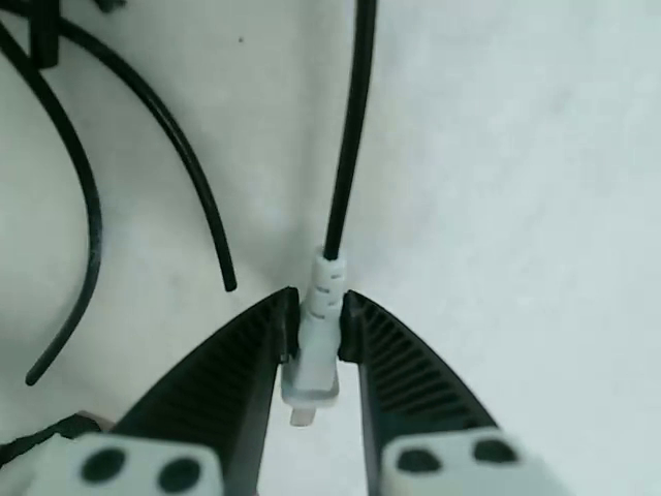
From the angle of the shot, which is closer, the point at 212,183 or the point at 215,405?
the point at 215,405

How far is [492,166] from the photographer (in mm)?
105

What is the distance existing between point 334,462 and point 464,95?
0.135 meters

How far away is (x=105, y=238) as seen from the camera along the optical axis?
0.127m

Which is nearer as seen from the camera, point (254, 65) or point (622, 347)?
point (254, 65)

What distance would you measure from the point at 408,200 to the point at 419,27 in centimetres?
3.8

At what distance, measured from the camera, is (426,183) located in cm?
10.9

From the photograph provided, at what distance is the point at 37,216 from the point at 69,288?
0.025 m

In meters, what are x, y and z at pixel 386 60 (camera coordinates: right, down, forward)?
(0.009, -0.038, 0.095)

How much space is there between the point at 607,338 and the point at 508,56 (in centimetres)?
8.2

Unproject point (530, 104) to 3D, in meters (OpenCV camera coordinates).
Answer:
(0.039, -0.030, 0.097)

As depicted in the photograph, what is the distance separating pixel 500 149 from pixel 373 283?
0.047m

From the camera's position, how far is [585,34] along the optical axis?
0.291 ft

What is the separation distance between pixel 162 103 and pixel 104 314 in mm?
73

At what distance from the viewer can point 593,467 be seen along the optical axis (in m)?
0.157

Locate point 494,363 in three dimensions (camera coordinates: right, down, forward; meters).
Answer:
(0.045, 0.033, 0.136)

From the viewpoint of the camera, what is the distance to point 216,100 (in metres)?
0.104

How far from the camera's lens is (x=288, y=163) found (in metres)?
0.110

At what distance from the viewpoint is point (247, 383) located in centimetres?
9.5

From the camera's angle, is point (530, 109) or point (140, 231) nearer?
point (530, 109)

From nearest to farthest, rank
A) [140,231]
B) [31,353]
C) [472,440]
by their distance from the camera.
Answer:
[472,440] < [140,231] < [31,353]

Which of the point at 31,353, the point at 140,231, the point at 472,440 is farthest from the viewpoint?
the point at 31,353

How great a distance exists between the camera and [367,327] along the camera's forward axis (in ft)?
0.371
